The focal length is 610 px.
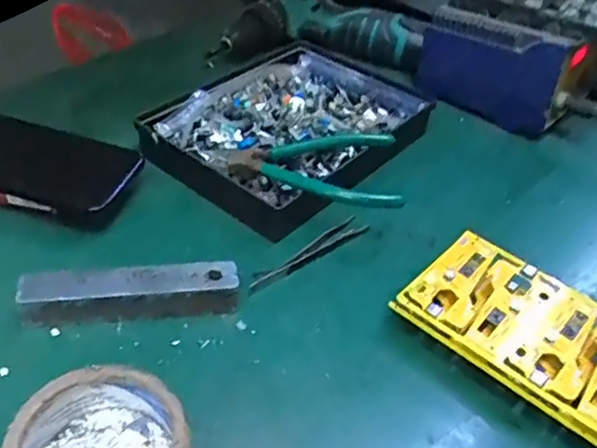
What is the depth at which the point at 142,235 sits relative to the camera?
46.2cm

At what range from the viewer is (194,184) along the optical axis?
500 mm

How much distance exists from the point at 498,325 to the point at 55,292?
278 millimetres

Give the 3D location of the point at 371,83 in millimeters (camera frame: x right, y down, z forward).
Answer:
(70, -135, 593)

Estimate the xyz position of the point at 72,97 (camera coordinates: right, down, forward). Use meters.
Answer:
(-0.220, -0.123, 0.580)

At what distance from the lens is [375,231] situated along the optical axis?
490 millimetres

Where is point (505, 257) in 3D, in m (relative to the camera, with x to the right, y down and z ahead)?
(0.139, 0.022, 0.422)

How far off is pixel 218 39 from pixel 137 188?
0.246 m

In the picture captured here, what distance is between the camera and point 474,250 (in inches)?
16.87

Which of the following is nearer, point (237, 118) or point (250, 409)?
point (250, 409)

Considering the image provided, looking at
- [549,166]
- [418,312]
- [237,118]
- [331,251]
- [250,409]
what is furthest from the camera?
[549,166]

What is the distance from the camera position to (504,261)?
421 millimetres

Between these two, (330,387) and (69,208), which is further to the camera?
(69,208)

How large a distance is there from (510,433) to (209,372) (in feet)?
0.601

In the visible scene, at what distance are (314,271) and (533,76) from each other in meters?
0.304

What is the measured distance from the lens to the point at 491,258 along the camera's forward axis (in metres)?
0.427

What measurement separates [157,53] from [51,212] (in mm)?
255

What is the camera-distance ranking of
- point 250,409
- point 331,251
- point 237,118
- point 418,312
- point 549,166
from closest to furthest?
point 250,409 < point 418,312 < point 331,251 < point 237,118 < point 549,166

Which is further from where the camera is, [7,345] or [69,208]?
[69,208]

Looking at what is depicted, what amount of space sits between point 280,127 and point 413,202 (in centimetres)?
13.1

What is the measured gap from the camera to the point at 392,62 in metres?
0.690

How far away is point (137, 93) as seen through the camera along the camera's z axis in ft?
1.940

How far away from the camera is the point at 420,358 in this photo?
405 mm
